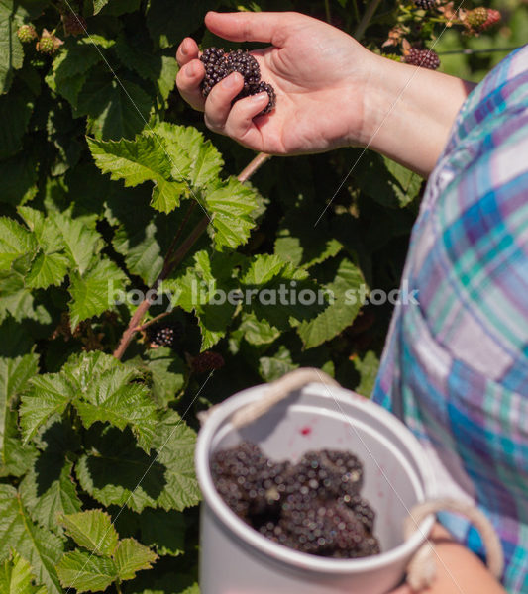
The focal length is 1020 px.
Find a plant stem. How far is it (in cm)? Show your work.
Position in the image: (177, 259)
Edge pixels: (114, 354), (261, 152)
Apparent size = √((261 − 114)² + (354 − 152)²) = 250 px
Physical size ≈ 23.3 cm
Distance from the camera = focal length × physical size / apparent size = 1020 × 23.3 / 250 = 95.1 cm
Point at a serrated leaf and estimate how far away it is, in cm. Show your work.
Position in the image: (136, 465)
Edge pixels: (76, 474), (193, 464)
Apparent size = √((193 − 76)² + (474 − 464)²) = 117 px
Physical size ≈ 11.3 cm
Distance from the camera = focal length × physical size / apparent size = 1020 × 11.3 / 117 = 98.5 cm
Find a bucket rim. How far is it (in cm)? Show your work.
Position in the image: (288, 552)
Edge pixels: (197, 451), (433, 521)
Apparent size = √((433 − 197)² + (521 − 451)²) = 246 px
Physical size ≈ 13.9 cm
Distance from the camera = focal length × physical size / apparent size = 1020 × 13.9 / 246 = 57.6 cm
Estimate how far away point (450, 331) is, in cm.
61.9
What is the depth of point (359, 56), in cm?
91.2
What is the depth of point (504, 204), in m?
0.598
